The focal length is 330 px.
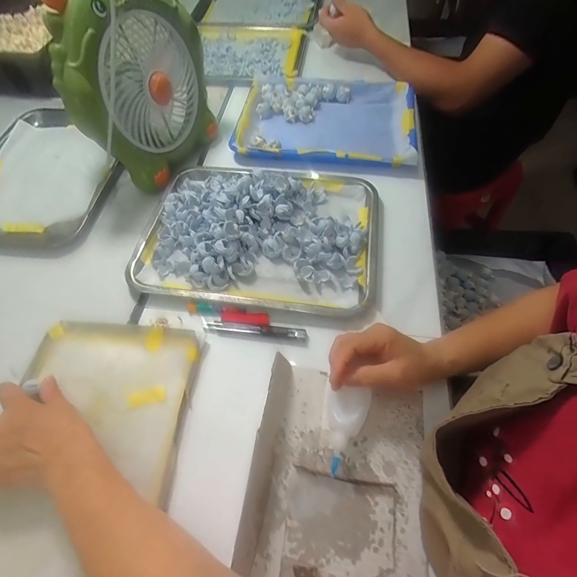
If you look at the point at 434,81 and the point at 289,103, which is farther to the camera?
the point at 434,81

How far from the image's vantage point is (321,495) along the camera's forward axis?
13.14 inches

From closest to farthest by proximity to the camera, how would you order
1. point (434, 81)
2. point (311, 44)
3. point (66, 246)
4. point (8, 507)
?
point (8, 507)
point (66, 246)
point (434, 81)
point (311, 44)

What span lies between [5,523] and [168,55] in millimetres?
637

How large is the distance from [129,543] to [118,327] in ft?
0.84

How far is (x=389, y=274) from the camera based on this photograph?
463 millimetres

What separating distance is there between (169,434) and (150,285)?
0.20m

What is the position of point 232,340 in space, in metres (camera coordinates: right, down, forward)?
(-0.072, 0.067, 0.428)

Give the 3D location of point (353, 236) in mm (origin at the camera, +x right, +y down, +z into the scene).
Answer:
(95, -76, 487)

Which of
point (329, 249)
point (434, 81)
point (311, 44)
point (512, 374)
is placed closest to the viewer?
point (512, 374)

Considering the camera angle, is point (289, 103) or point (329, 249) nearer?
point (329, 249)

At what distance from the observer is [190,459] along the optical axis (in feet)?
1.20

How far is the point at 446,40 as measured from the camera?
148.6 centimetres

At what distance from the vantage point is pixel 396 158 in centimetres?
55.9

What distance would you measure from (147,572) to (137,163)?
0.54 metres

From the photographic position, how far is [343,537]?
316mm

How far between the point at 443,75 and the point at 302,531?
0.89 m

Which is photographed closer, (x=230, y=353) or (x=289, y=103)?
(x=230, y=353)

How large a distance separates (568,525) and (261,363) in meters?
0.30

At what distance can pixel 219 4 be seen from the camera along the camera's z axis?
0.98 meters

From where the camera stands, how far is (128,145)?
0.53m

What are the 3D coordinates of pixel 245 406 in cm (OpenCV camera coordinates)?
(-5.3, 14.5, 40.7)

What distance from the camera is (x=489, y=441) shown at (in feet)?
0.89
